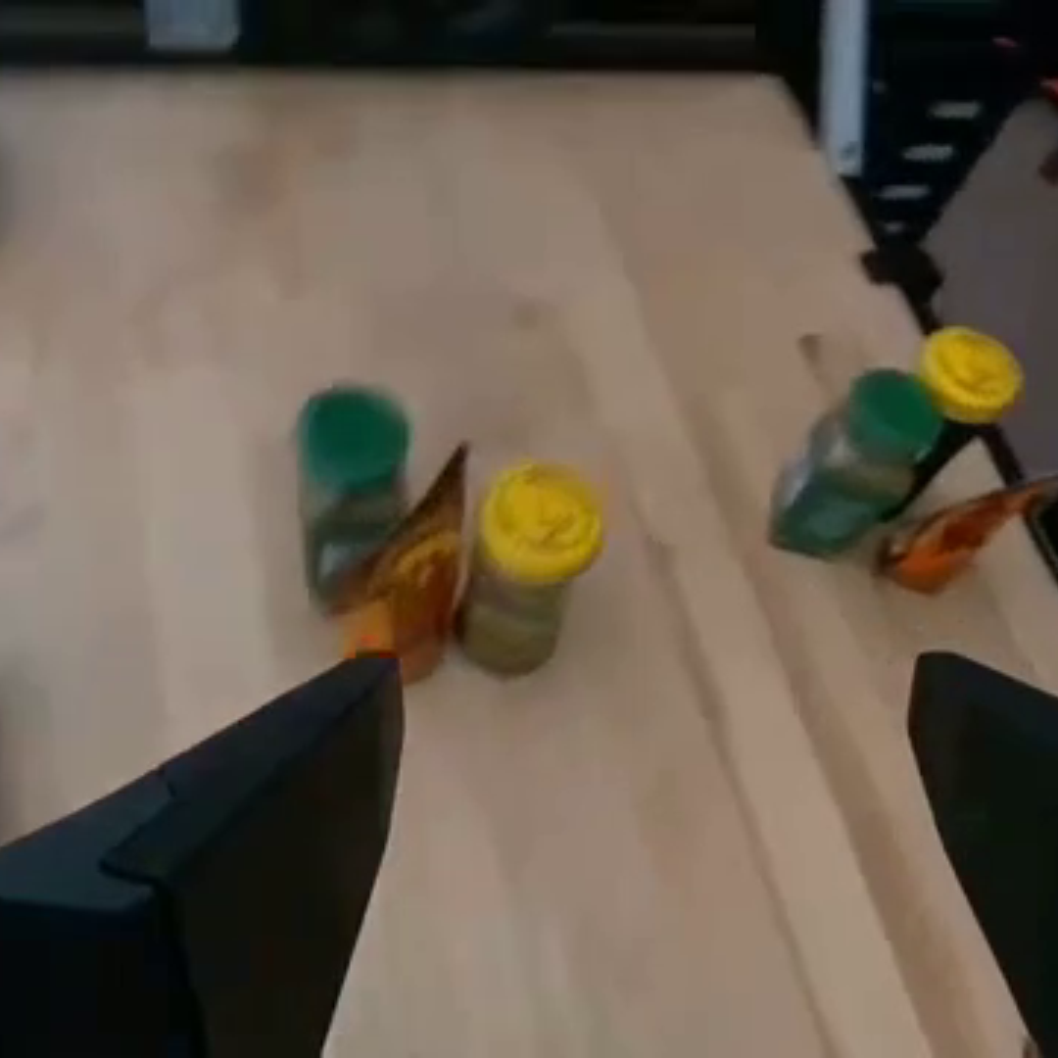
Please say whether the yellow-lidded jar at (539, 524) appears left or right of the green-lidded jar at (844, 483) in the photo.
left
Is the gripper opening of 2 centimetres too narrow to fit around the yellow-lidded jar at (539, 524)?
Yes.
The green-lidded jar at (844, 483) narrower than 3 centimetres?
No.
